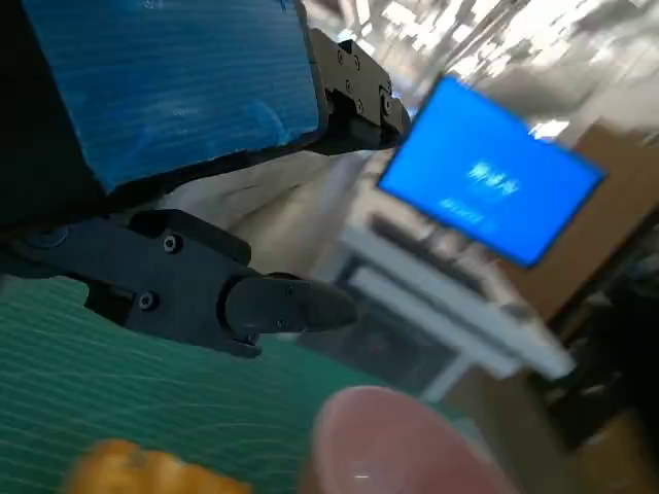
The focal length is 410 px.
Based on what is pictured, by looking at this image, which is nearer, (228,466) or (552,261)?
(228,466)

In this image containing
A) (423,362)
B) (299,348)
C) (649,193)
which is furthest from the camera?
(649,193)

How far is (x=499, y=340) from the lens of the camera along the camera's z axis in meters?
1.07

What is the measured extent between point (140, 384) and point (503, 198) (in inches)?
39.93

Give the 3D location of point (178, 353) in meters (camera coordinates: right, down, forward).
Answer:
(-0.144, 0.100, 0.387)

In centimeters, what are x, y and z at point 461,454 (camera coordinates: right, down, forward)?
(11.5, 17.6, 34.4)

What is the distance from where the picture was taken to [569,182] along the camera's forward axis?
1.07m

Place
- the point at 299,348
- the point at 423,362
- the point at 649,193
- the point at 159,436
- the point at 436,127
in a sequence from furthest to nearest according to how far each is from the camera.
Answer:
1. the point at 649,193
2. the point at 423,362
3. the point at 436,127
4. the point at 299,348
5. the point at 159,436

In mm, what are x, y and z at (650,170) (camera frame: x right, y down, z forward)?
(1947, -480, 2416)

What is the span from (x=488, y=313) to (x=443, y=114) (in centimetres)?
51.8

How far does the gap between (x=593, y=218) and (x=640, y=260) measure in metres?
0.37

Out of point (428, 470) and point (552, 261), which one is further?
point (552, 261)

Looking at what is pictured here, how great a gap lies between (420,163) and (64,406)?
0.95 metres

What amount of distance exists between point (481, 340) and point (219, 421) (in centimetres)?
90.9

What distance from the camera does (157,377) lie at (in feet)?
1.14

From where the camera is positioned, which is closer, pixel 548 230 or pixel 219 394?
pixel 219 394

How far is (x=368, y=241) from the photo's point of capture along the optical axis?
1006 millimetres

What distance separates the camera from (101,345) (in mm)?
342

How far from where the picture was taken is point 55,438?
0.846 ft

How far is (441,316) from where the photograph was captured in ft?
3.58

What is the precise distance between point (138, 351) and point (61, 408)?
0.281 feet

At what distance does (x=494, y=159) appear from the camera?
1.05 meters

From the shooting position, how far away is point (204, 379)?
1.241ft
